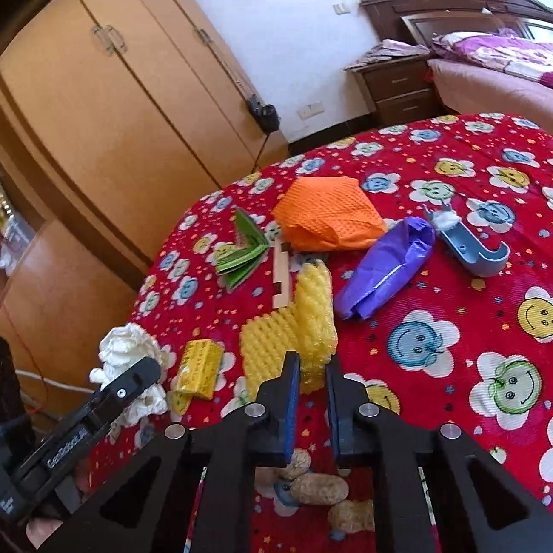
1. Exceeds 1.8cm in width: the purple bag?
yes
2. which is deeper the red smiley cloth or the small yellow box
the small yellow box
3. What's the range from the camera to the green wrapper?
23.9cm
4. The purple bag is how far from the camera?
14.1cm
